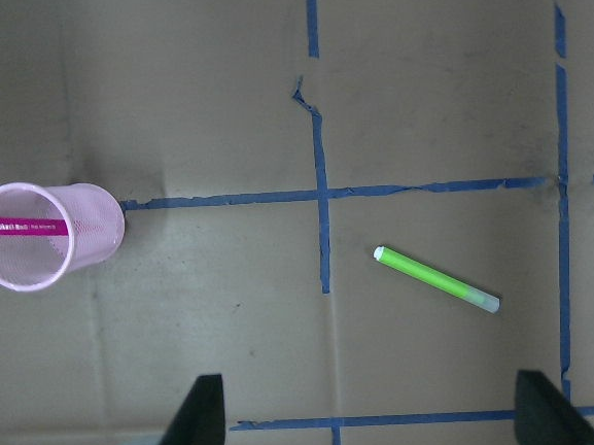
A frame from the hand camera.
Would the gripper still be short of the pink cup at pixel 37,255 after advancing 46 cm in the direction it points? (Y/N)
N
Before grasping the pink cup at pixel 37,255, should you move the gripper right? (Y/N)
N
